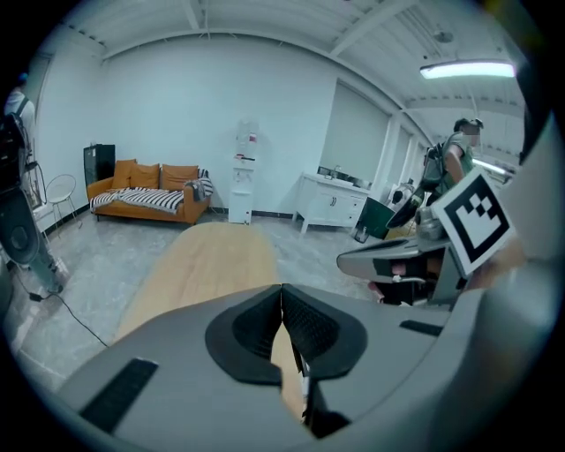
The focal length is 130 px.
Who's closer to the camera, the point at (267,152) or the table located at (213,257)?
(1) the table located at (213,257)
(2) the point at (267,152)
(1) the table located at (213,257)
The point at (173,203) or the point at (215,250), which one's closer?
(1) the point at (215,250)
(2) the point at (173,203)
(1) the point at (215,250)
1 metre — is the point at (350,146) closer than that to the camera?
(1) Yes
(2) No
(2) No
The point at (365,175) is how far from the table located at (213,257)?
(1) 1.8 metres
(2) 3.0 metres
(2) 3.0 metres
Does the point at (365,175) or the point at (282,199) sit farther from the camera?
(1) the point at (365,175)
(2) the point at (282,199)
(1) the point at (365,175)
